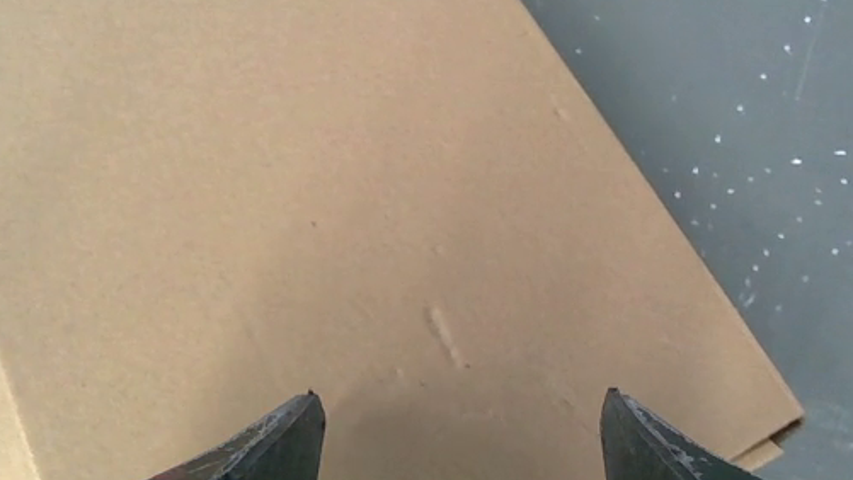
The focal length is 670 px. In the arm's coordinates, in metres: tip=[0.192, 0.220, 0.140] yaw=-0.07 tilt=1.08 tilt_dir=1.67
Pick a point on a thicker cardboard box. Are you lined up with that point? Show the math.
Thicker cardboard box: at (264, 150)
Where the gripper would land if lowered straight down: (477, 410)
Error right in the picture ≈ -0.067 m
Error up in the picture ≈ 0.077 m
Picture right, in the arm's axes = (cos(yaw), sin(yaw)) = (cos(-0.07), sin(-0.07)) = (0.998, -0.070)
Picture up, in the arm's axes = (-sin(yaw), cos(yaw)) = (0.070, 0.998)
Move = error right × picture right + error up × picture up = -0.067 × (0.998, -0.070) + 0.077 × (0.070, 0.998) = (-0.061, 0.082) m
Target = tip + move = (0.192, 0.220) + (-0.061, 0.082) = (0.131, 0.302) m
Length of the move = √((-0.061)² + 0.082²) = 0.102 m
Lined up (within 0.02 m)? 0.102 ≥ 0.02, so no
